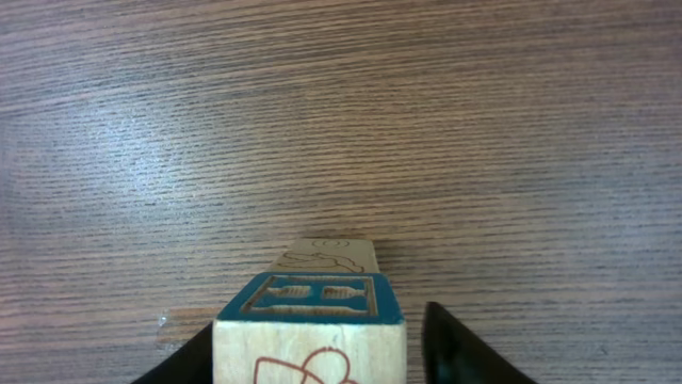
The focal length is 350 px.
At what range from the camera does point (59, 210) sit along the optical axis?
0.15 meters

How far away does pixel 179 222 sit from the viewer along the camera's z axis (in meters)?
0.15

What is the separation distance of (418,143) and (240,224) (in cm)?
8.2

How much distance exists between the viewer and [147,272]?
0.15m

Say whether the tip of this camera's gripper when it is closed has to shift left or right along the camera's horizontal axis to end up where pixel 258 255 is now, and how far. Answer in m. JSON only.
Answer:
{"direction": "left", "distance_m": 0.033}

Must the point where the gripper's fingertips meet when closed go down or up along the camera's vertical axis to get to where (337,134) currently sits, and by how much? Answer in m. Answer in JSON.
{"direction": "up", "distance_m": 0.058}

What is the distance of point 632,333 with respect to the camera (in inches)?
5.45

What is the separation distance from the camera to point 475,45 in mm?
141

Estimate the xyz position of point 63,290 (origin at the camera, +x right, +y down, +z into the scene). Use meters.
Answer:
(-0.121, 0.044, 0.151)

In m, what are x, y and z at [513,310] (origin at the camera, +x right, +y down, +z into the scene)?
(0.072, 0.049, 0.141)

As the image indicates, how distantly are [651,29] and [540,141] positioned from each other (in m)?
0.06

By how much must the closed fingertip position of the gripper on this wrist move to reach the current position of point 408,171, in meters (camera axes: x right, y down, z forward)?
(0.029, -0.043, 0.048)

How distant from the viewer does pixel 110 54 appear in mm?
149

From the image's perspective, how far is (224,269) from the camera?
147mm

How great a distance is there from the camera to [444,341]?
0.246 feet

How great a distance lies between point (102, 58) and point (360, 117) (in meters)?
0.12

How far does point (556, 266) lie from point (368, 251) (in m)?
0.08

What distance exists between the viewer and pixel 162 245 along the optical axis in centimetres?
14.9

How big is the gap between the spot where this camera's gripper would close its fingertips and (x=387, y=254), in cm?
5.4

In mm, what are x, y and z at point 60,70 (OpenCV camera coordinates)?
(-122, -53, 150)

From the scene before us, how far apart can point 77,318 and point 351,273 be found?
14.3 cm

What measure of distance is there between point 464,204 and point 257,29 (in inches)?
4.45
